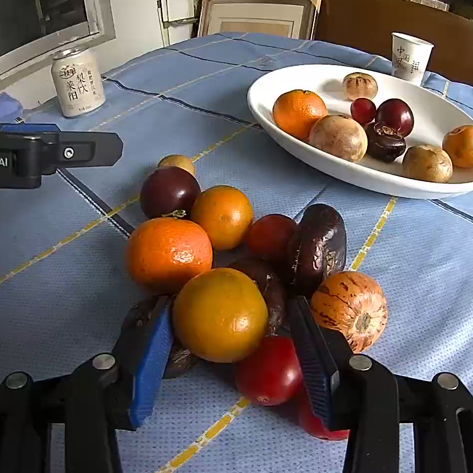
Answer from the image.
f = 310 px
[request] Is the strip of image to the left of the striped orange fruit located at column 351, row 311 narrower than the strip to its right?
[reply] No.
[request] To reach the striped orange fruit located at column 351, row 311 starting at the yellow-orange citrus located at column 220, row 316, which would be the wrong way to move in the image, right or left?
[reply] Left.
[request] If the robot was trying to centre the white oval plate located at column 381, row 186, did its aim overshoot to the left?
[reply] Yes.
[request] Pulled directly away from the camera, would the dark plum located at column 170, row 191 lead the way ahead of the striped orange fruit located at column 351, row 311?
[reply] Yes.
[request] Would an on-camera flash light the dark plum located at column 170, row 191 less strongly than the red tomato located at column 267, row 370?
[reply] Yes.
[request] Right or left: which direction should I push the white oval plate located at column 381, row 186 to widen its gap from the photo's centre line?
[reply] Right.
